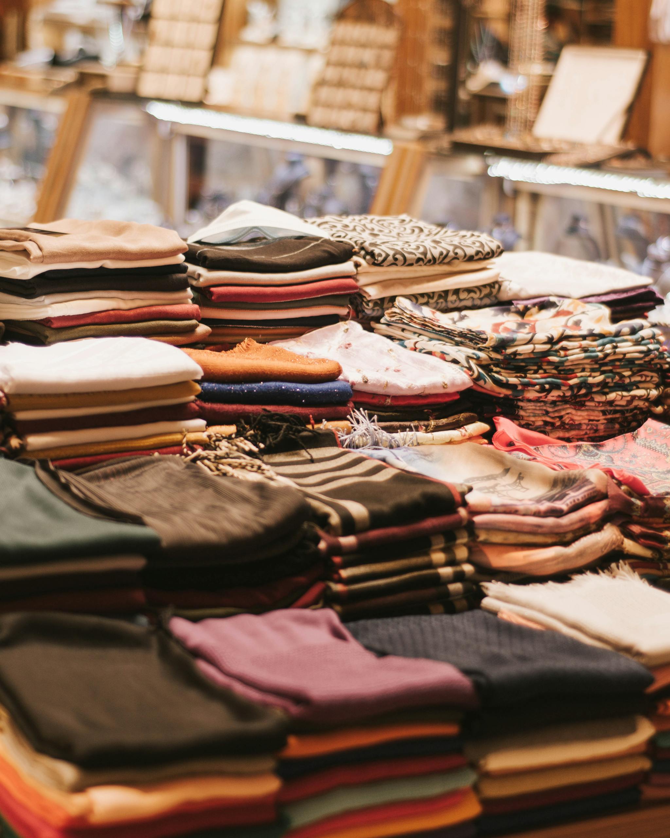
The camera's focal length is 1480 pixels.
**Question:** Between the brown folded fabric near (94, 330) and the stack of folded fabric near (204, 534), which is at greater depth?
**Answer:** The brown folded fabric.

**Question:** distance from camera to the teal green fabric near (376, 795), in m?
**Answer:** About 1.29 m.

**Question:** depth of the textile pile near (543, 363)
I need it in m.
**Answer:** About 1.86 m.

